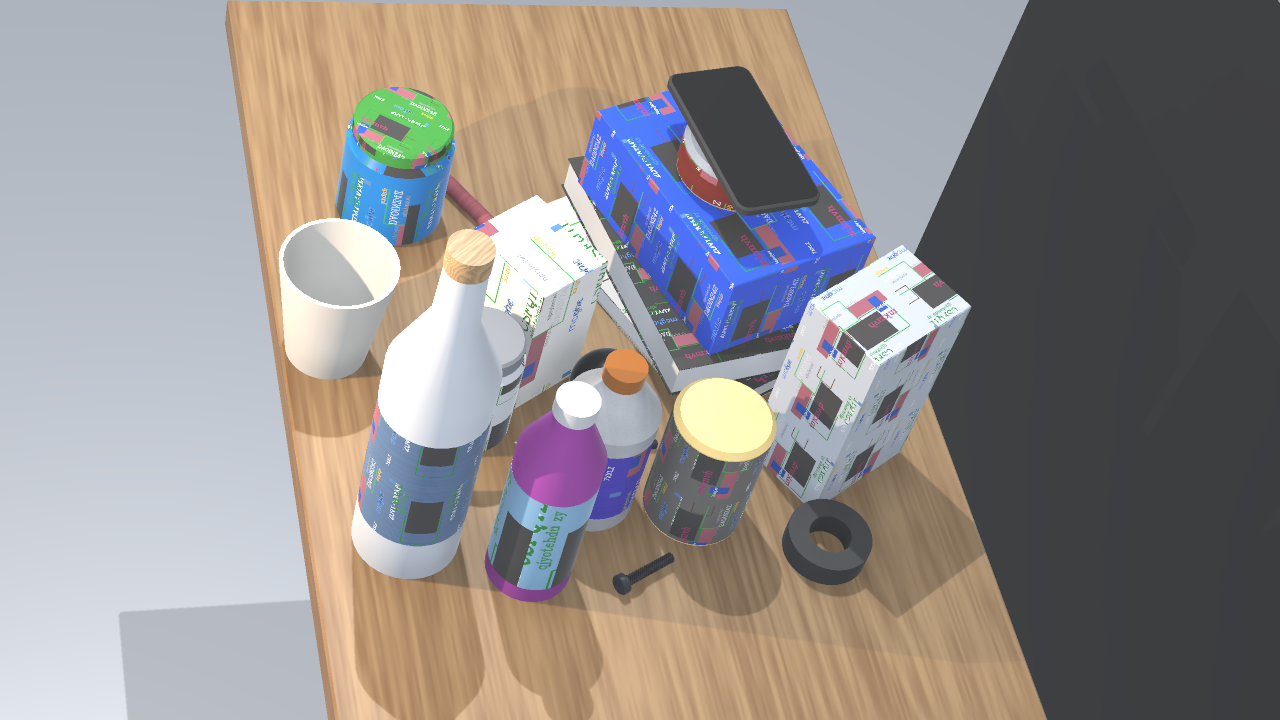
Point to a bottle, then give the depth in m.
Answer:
[430,423], 1.427 m

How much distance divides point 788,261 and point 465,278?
1.205 feet

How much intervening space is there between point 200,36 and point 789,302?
5.182ft

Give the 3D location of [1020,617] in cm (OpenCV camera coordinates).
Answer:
(36.7, 24.8, 217.3)

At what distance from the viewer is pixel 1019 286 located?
2152mm

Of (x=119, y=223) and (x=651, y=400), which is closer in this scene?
(x=651, y=400)

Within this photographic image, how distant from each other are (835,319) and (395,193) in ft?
1.189

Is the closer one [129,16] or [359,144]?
[359,144]

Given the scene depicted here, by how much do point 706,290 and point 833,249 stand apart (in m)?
0.100

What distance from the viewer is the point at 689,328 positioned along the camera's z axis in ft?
5.567

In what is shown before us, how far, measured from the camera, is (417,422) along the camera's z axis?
4.689 feet

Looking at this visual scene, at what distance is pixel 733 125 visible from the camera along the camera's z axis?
65.78 inches

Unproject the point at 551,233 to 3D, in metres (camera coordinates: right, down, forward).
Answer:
(-0.064, -0.091, 1.619)

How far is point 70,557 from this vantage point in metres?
2.484

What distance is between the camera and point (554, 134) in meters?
1.871

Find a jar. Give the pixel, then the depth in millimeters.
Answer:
[396,164], 1682 millimeters

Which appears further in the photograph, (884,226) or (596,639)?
(884,226)

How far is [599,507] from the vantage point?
159.6 cm

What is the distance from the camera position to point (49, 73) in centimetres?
294.4
